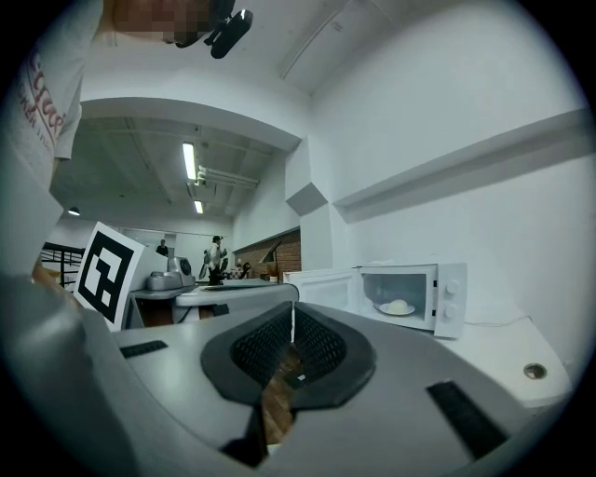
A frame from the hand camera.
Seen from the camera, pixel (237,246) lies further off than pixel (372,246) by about 3.53 metres.
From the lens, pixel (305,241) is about 1.27 metres away.
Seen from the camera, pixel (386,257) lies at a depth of 0.82 metres.
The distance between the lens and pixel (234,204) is 4.73 metres.
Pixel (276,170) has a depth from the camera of 2.29 metres.
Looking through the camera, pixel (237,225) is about 4.75 metres away.
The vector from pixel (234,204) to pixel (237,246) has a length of 1.52 metres.
